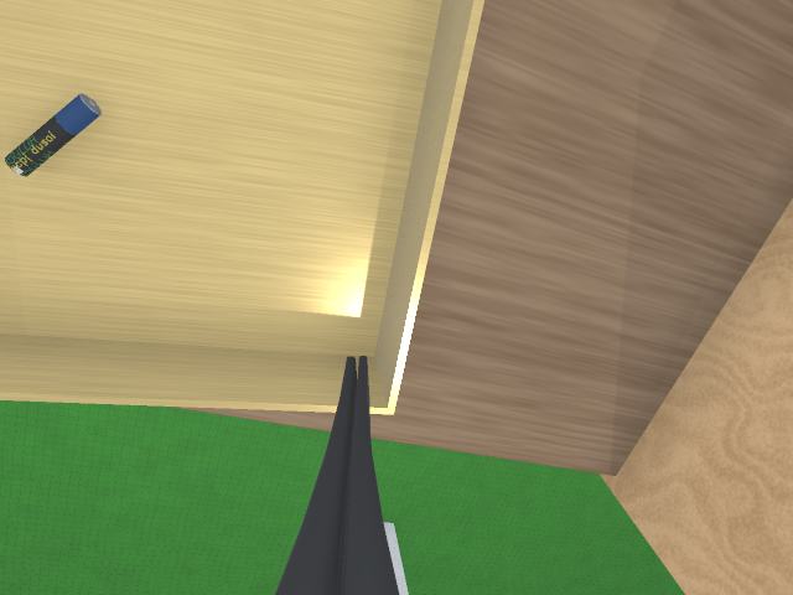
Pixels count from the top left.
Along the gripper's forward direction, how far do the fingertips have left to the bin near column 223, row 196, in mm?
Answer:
132 millimetres.
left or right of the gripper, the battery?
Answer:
Left.
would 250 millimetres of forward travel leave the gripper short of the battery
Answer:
No.
